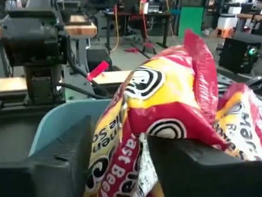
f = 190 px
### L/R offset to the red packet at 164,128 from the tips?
1.3 centimeters right

